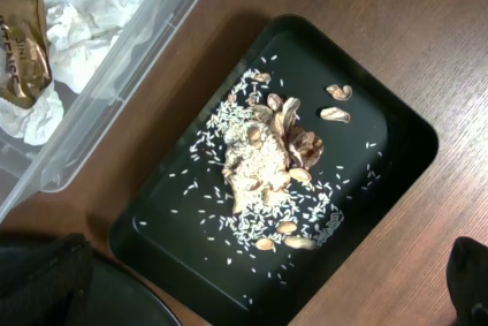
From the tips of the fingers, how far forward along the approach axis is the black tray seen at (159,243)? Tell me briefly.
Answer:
The black tray seen at (159,243): 218 mm.
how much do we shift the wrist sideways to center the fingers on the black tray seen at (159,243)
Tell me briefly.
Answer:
Estimate: 111 mm to the left.
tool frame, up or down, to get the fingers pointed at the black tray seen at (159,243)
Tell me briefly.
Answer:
Move down.
